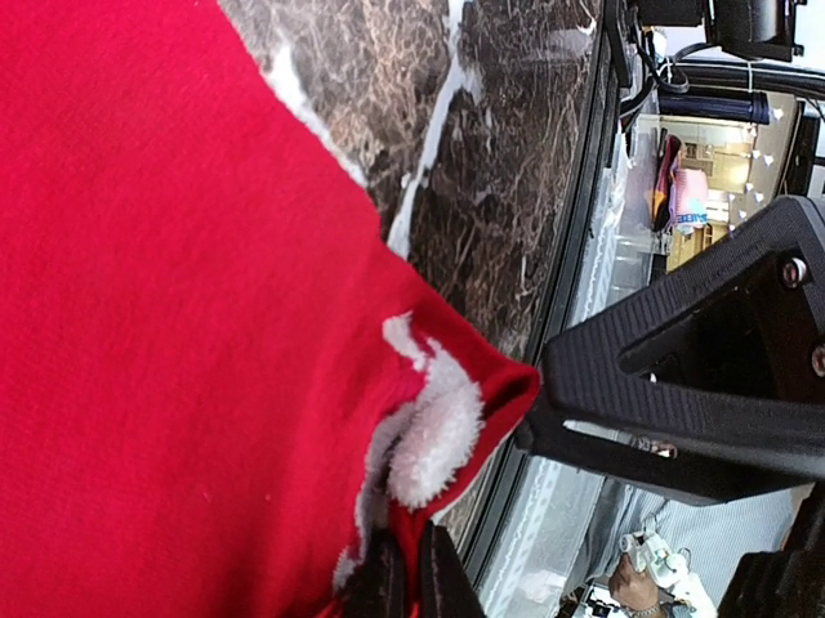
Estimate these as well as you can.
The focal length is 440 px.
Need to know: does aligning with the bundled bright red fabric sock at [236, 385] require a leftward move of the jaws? yes
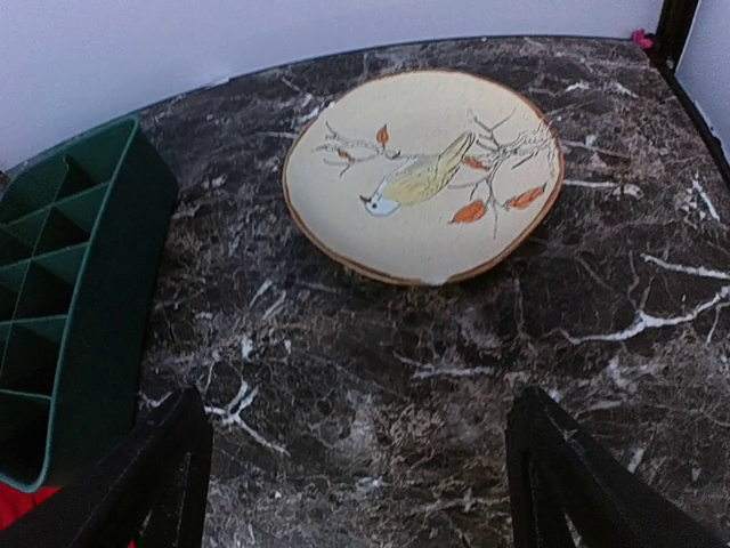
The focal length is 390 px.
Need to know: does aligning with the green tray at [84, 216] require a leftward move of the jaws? yes
